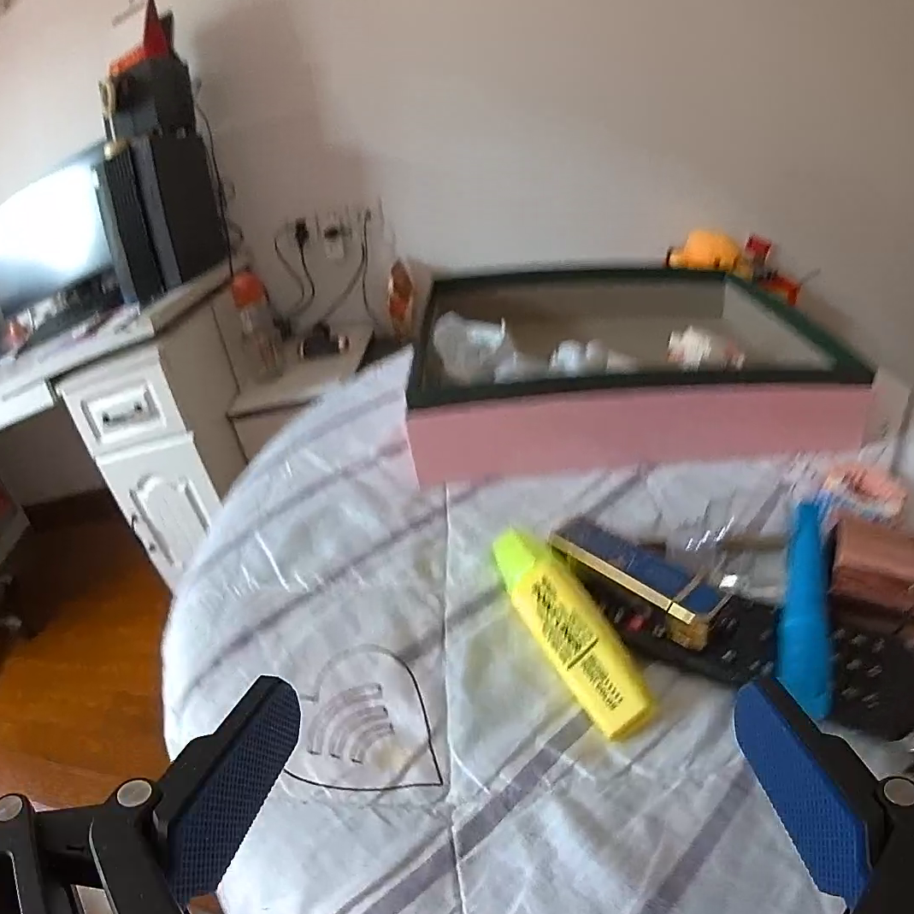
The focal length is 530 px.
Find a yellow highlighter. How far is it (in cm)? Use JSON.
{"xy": [569, 628], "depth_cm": 18.7}
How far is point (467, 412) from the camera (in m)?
0.258
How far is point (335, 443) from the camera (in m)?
0.324
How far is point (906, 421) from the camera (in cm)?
31.0
